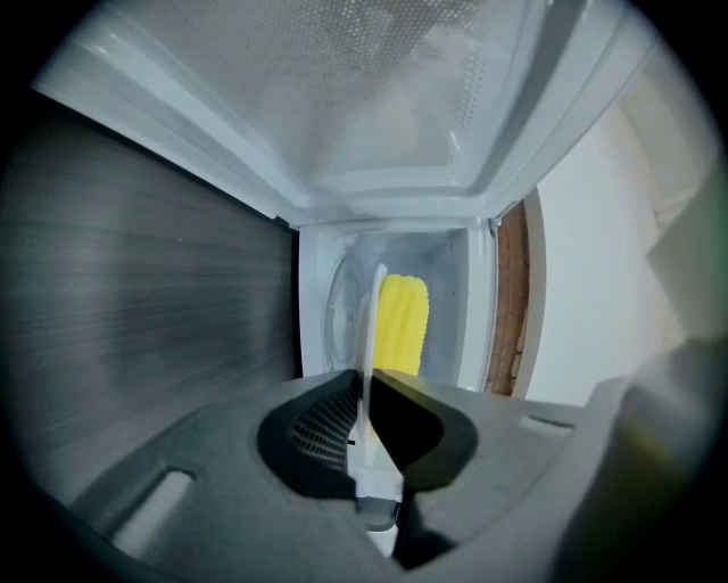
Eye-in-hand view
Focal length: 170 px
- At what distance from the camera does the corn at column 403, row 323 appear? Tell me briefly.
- Roughly 0.133 m from the viewpoint.
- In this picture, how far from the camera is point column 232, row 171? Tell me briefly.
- Maybe 0.091 m.
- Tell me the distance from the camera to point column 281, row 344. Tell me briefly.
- Looks like 0.205 m.
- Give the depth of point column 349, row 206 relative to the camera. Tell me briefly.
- Somewhere near 0.160 m.
